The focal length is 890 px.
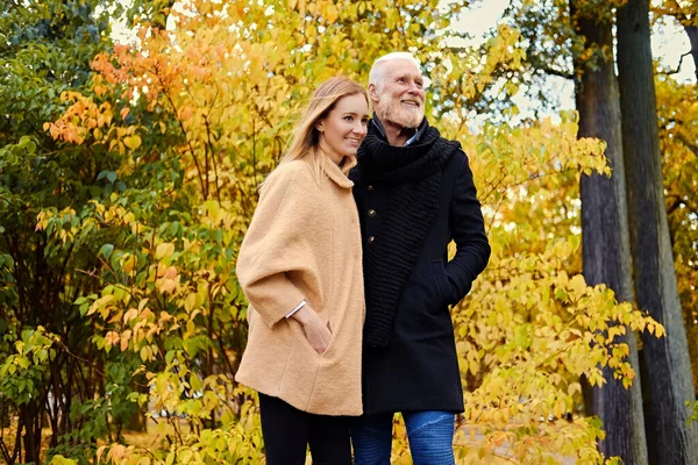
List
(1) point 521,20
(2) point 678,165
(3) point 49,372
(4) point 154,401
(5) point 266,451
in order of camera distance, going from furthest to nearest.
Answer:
(2) point 678,165 → (1) point 521,20 → (3) point 49,372 → (4) point 154,401 → (5) point 266,451

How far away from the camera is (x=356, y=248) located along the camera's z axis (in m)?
2.63

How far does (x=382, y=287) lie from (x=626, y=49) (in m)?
9.49

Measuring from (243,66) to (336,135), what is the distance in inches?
82.1

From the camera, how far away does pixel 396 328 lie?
2.70 meters

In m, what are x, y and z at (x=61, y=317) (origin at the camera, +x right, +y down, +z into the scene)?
(-2.06, 0.61, 6.34)

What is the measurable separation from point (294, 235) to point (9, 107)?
3.68 m

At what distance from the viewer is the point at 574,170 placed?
17.4 ft

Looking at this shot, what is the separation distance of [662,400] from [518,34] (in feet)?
23.8

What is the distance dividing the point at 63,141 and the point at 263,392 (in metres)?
3.67

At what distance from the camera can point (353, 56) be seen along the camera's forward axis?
5227 millimetres

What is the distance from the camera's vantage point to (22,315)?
6.27 metres

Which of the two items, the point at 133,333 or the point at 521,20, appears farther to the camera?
the point at 521,20

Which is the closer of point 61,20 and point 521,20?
point 61,20

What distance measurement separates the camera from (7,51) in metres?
6.29

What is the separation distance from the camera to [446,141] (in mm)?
2850

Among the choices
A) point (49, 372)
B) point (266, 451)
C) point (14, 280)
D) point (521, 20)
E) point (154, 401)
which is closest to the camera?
point (266, 451)

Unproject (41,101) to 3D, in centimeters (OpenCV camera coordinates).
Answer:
(-191, -81, 552)

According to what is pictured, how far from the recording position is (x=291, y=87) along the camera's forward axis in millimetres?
4957

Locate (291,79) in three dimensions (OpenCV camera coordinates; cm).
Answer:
(-34, -90, 525)

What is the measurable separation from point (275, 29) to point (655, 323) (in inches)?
109

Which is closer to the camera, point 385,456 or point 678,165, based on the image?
point 385,456

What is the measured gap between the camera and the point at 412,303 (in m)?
2.71
